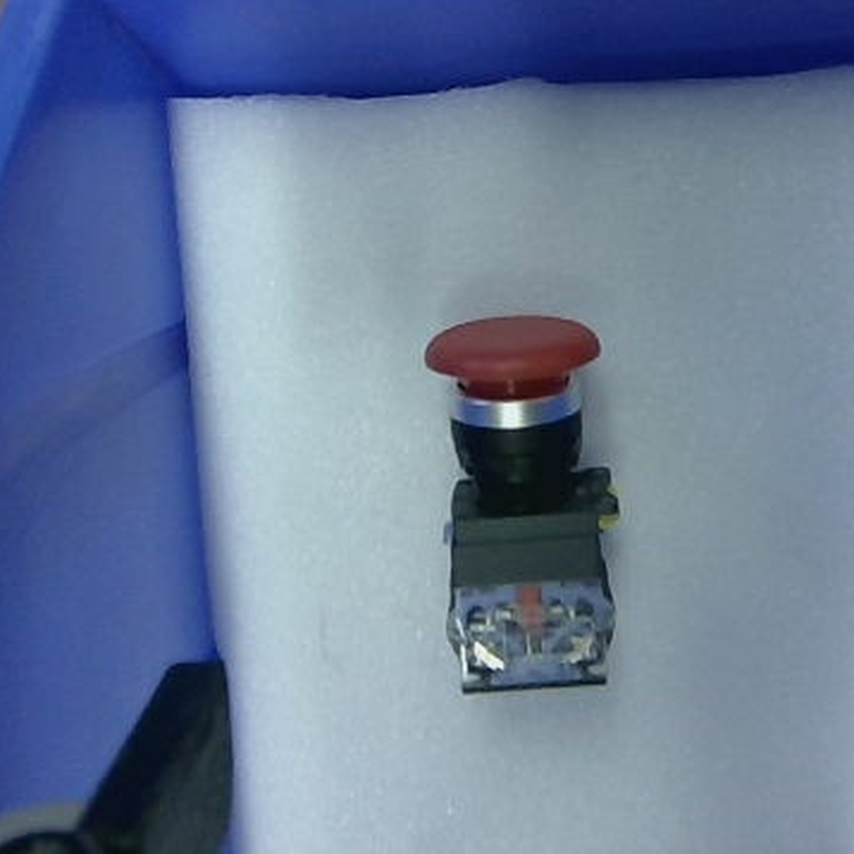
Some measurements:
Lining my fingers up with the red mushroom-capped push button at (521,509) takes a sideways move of 6 millimeters left.
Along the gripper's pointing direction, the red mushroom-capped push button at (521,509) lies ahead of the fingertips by 80 millimeters.
